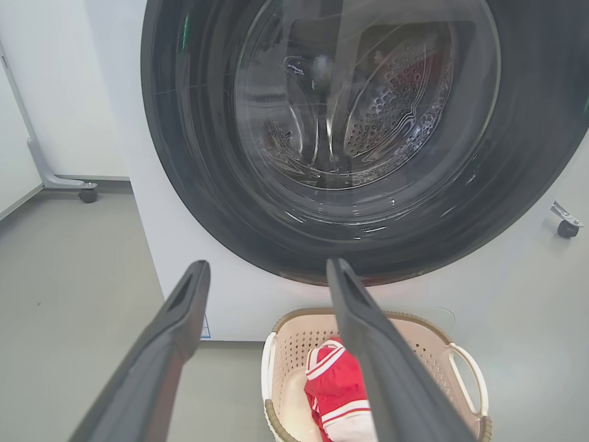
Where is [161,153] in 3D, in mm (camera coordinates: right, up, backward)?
(-143, 72, -311)

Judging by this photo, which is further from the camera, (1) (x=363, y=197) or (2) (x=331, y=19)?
(1) (x=363, y=197)

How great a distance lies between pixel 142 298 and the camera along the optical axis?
25.52 inches

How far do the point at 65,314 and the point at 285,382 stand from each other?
49.1 centimetres

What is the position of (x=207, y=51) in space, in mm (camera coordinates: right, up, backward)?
(-84, 166, -283)

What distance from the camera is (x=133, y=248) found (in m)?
0.783

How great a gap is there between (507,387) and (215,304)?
0.531 meters

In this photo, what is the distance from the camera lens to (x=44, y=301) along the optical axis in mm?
620

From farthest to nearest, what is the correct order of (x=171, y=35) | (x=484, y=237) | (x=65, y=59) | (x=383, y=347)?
1. (x=65, y=59)
2. (x=484, y=237)
3. (x=171, y=35)
4. (x=383, y=347)

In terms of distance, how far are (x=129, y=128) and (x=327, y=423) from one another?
0.452 metres

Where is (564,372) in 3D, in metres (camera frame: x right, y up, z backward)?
(0.501, -0.282, -0.583)

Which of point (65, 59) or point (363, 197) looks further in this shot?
point (65, 59)

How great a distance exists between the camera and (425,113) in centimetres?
37.6

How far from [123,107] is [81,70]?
608 mm

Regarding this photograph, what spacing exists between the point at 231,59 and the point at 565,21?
305 mm

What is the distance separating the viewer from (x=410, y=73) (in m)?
0.349

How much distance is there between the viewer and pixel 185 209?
1.270 feet

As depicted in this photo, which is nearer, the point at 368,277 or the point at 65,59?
the point at 368,277

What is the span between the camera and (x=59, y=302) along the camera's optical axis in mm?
621

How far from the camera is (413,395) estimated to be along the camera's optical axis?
59 mm

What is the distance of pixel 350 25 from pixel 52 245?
914 millimetres

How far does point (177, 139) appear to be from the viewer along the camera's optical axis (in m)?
0.302

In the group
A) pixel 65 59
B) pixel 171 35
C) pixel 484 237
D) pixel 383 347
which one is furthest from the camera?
pixel 65 59
